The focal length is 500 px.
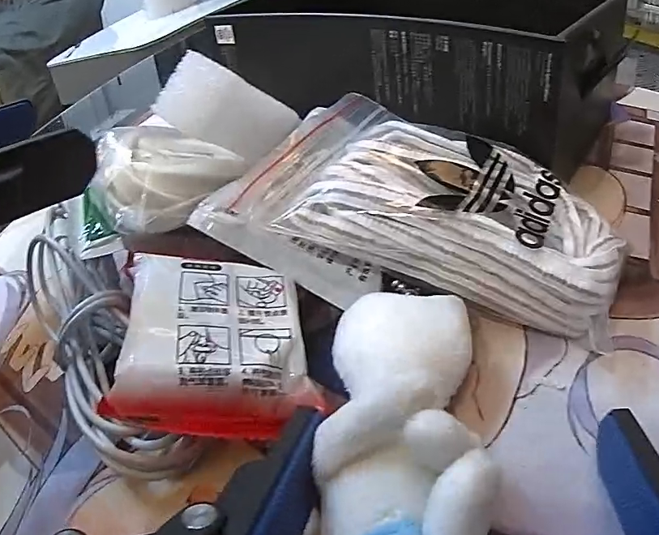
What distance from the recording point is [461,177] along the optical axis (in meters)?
0.14

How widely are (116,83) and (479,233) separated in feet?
1.50

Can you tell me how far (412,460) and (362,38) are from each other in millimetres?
149

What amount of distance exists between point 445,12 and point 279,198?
0.18m

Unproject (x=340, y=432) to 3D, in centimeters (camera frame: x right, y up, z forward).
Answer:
(0.1, -3.5, 10.2)

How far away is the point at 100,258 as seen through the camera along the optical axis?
15.5 cm

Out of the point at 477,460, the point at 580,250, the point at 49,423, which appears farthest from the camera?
the point at 49,423

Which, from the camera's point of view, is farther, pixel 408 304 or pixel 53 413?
pixel 53 413

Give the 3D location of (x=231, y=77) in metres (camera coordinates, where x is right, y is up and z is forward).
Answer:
(-0.035, 0.061, 0.152)

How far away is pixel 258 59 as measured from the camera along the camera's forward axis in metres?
0.22

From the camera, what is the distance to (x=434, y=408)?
0.11 m

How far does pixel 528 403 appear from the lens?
0.406 ft

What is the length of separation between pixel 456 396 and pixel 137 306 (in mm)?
92

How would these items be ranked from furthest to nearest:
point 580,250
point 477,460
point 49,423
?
point 49,423 > point 580,250 > point 477,460

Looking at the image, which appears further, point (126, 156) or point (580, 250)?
point (126, 156)

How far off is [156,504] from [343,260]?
0.09 meters

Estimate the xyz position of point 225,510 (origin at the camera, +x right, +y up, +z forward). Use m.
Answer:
(-0.021, -0.042, 0.080)

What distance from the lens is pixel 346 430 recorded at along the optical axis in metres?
0.10

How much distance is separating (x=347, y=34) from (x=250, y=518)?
0.548 ft

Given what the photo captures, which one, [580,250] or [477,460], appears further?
[580,250]

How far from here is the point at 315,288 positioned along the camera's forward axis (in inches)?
5.97

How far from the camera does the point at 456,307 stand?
13.3 centimetres

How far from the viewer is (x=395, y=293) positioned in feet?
0.49
